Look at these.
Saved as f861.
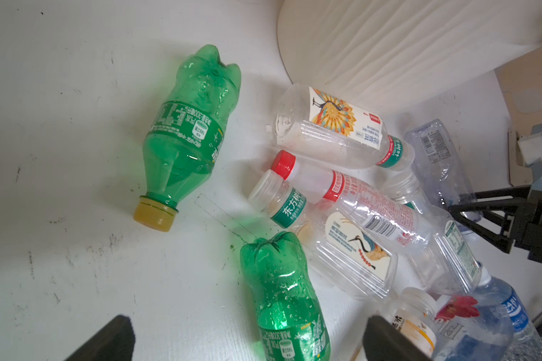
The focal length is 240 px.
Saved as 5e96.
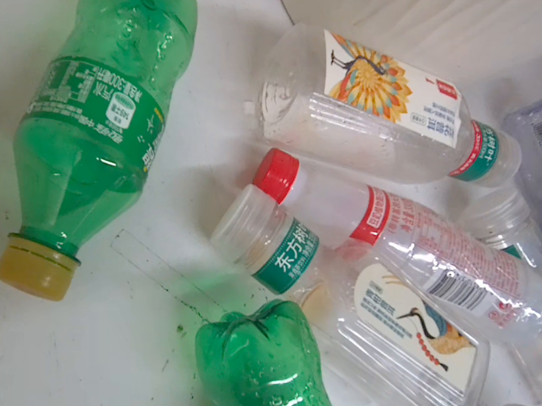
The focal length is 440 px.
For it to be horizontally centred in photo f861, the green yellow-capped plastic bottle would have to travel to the right.
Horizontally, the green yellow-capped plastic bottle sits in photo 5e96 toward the left.
